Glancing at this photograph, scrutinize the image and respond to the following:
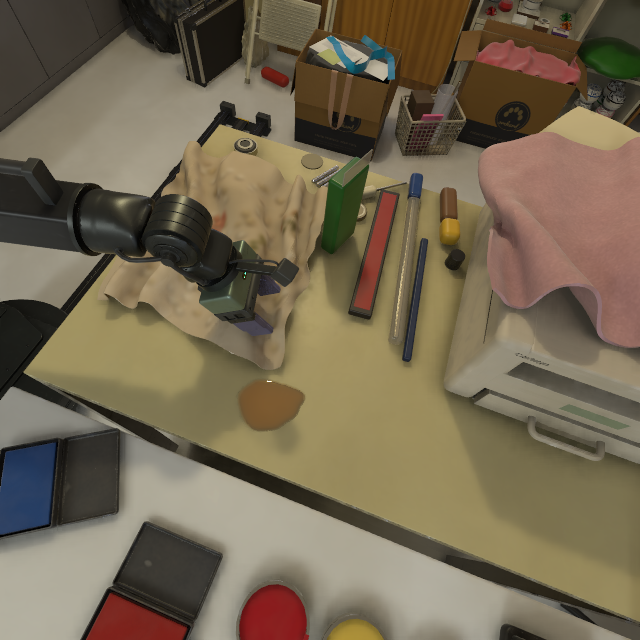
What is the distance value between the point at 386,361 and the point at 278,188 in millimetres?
414

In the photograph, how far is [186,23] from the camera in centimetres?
185.3

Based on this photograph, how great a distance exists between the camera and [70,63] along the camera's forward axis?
204.4 cm

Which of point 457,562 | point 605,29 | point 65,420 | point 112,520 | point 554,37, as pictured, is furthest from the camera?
point 605,29

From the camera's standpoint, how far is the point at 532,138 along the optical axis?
1.979 feet

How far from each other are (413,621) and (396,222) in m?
0.64

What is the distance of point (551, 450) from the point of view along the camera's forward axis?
575mm

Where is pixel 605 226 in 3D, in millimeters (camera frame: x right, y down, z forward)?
(381, -125, 510)

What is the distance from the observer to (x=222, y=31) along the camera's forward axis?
2025 millimetres

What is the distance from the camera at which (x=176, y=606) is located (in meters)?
0.45

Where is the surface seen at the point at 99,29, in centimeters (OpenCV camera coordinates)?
(-123.3, -162.4, 213.7)

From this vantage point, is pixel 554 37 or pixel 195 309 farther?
pixel 554 37

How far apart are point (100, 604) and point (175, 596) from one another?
0.08 meters

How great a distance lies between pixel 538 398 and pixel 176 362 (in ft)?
1.73

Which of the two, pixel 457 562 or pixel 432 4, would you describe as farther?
pixel 432 4

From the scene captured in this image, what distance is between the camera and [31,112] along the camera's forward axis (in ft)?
6.26

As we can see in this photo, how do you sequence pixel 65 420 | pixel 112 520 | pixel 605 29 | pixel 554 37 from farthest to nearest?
pixel 605 29
pixel 554 37
pixel 65 420
pixel 112 520

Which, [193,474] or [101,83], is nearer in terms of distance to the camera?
[193,474]

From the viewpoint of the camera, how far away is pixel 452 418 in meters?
0.59

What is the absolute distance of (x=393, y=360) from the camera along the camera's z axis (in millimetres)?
624

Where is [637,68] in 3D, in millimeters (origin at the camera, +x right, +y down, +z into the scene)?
(1567, -1241, 1887)

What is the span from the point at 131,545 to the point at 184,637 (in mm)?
120

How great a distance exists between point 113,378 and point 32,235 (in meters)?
0.23
